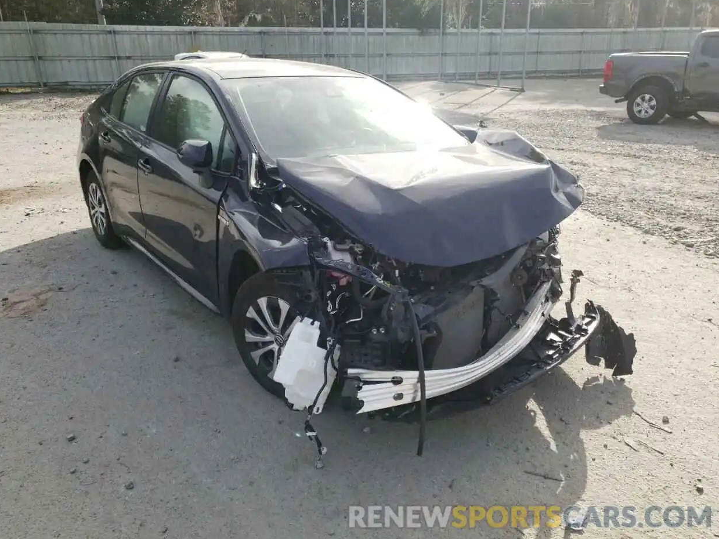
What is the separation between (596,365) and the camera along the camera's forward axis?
143 inches

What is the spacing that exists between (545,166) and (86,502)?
9.58 feet

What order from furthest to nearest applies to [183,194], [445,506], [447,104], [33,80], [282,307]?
1. [33,80]
2. [447,104]
3. [183,194]
4. [282,307]
5. [445,506]

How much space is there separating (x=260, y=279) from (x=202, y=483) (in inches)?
41.7

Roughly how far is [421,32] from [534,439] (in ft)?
88.5

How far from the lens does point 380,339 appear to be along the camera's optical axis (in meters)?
2.85

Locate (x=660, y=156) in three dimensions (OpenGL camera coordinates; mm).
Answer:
(4900, 1835, -9794)

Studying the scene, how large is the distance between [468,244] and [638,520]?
1.43 m

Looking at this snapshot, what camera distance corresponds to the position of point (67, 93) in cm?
2064

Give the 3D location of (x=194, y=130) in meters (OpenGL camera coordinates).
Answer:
(-1.11, 0.94, -4.05)

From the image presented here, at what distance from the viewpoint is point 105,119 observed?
5403 mm

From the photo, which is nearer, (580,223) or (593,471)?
(593,471)

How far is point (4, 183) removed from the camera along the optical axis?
841 cm

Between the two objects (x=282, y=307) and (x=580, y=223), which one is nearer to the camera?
(x=282, y=307)

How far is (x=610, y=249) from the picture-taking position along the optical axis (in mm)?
5779

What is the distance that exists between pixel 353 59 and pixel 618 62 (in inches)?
585

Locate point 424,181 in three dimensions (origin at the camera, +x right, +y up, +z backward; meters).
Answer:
(0.34, 0.46, -3.14)

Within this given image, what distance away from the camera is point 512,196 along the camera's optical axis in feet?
10.3

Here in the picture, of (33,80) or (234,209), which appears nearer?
(234,209)

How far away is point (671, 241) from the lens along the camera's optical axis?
5.96m

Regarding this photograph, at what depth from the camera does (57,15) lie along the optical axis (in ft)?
88.8

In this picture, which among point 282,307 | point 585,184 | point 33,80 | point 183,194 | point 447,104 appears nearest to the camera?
point 282,307

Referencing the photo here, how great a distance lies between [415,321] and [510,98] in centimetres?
1782
